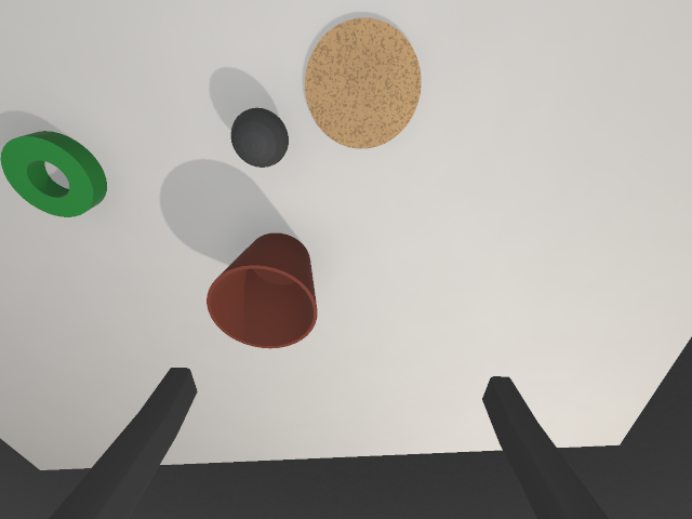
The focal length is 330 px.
Out of the surface at x=210, y=323 and the cup at x=266, y=294, the one further from the camera is the surface at x=210, y=323.
Along the camera's viewing axis, the ball at x=260, y=137 is twenty-three centimetres out.
The nearer to the camera, of the surface at x=91, y=328 and the surface at x=456, y=134, is the surface at x=456, y=134.
Depth comparison of the surface at x=389, y=49 and the surface at x=582, y=177: the farther is the surface at x=582, y=177.
Along the camera's viewing axis, the coaster at x=362, y=83 is twenty-five centimetres out.
From the camera's viewpoint, the closer of the surface at x=261, y=349 and the surface at x=400, y=161 is the surface at x=400, y=161.
